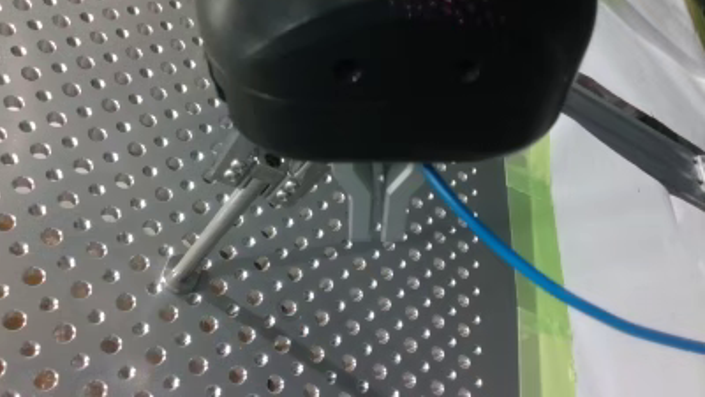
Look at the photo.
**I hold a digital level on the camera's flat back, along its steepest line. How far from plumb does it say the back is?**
49 degrees.

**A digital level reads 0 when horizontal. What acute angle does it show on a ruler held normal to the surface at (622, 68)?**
88 degrees.

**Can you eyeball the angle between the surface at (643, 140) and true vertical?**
88 degrees.

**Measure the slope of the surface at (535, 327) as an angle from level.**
1 degree.

